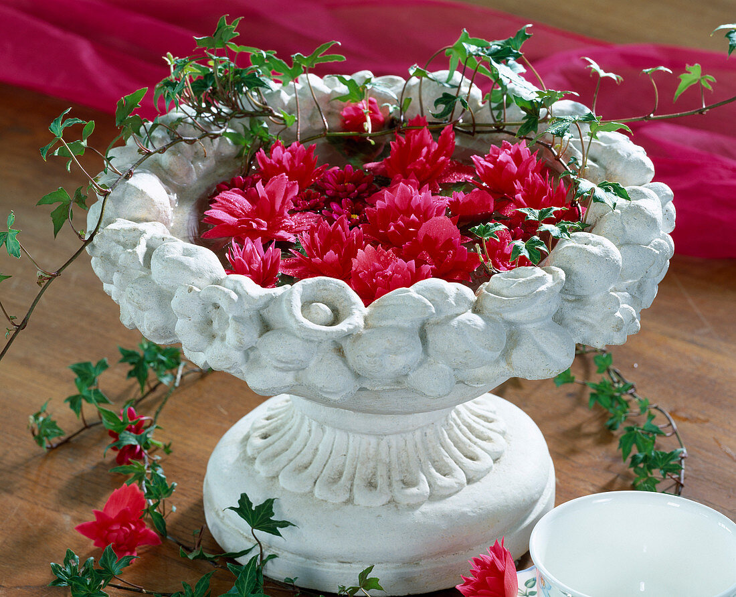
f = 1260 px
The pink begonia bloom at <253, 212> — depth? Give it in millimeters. around 714 millimeters
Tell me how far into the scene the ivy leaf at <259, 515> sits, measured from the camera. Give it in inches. around 29.1 inches
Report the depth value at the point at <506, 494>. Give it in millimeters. around 774 millimeters
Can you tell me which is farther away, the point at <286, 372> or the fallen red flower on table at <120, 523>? the fallen red flower on table at <120, 523>
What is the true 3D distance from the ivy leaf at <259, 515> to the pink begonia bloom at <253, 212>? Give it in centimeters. around 17.8 centimeters
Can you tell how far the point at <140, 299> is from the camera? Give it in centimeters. around 65.3 centimeters
